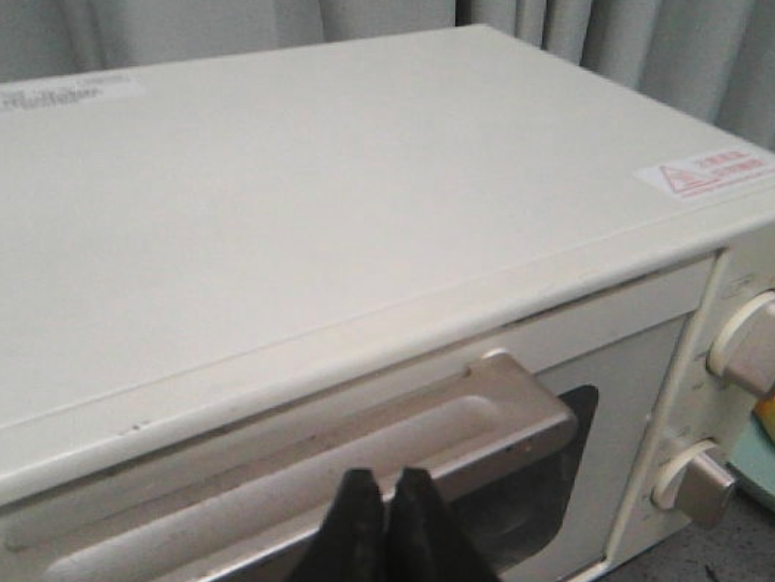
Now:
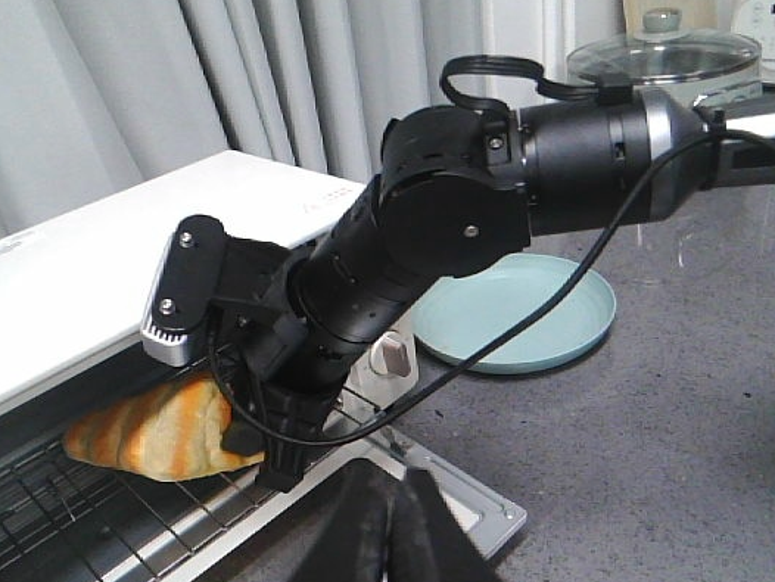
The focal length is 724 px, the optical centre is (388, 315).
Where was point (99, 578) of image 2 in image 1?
out of view
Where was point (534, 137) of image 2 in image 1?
moved
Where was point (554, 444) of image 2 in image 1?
out of view
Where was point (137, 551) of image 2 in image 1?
out of view
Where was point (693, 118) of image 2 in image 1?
moved
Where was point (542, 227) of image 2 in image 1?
moved
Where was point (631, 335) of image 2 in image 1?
out of view
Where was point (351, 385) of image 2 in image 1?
[604, 513]
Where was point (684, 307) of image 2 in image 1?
out of view
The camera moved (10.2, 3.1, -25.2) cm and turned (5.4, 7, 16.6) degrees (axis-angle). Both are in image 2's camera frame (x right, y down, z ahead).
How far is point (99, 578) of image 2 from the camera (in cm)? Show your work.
Match in image 1: out of view, so can't triangulate
Estimated depth: about 44.8 cm
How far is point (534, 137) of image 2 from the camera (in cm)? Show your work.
Match in image 1: it moved, so can't triangulate
Estimated depth: about 28.0 cm
